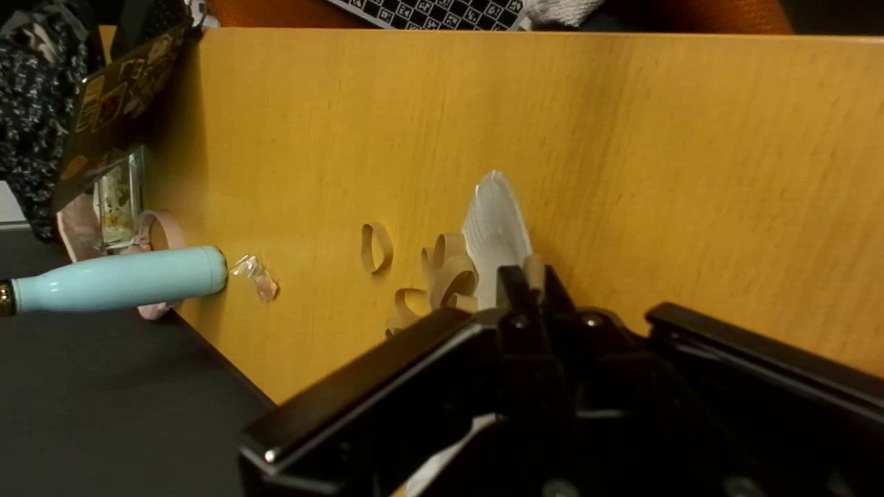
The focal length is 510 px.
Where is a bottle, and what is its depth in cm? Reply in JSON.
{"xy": [125, 279], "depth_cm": 61.4}
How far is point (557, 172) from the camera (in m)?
0.351
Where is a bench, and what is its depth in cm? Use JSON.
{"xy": [656, 173], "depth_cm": 30.5}
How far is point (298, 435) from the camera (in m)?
0.088
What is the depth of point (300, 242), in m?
0.581
